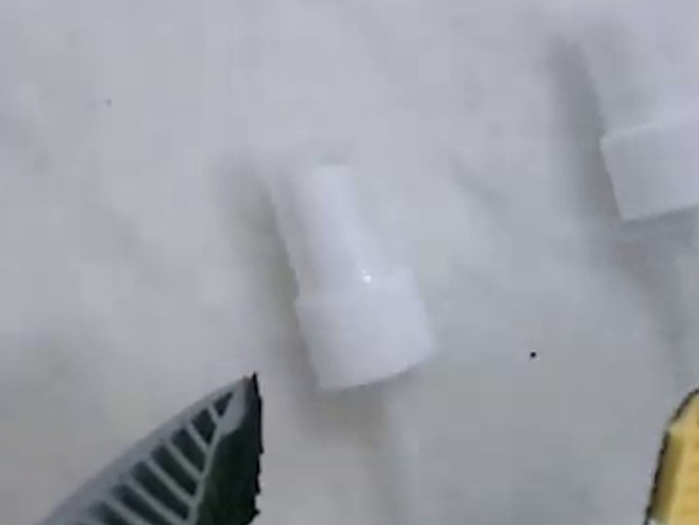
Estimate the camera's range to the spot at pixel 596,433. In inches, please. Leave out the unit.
7.4
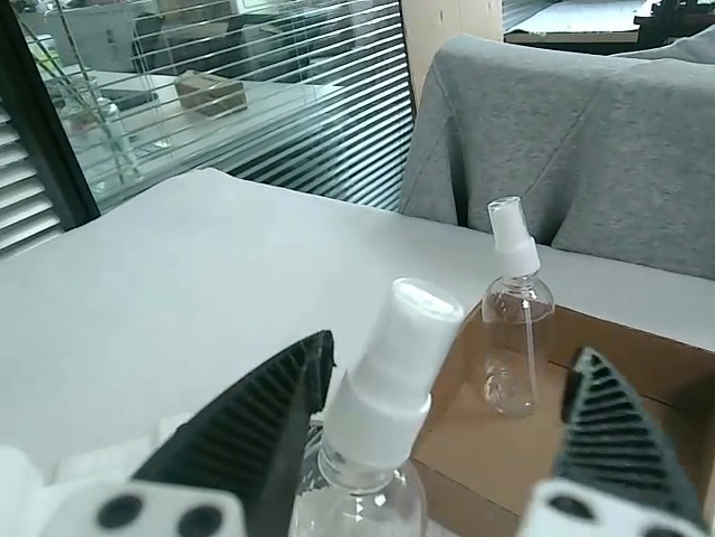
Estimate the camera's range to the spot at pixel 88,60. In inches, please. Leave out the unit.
27.3
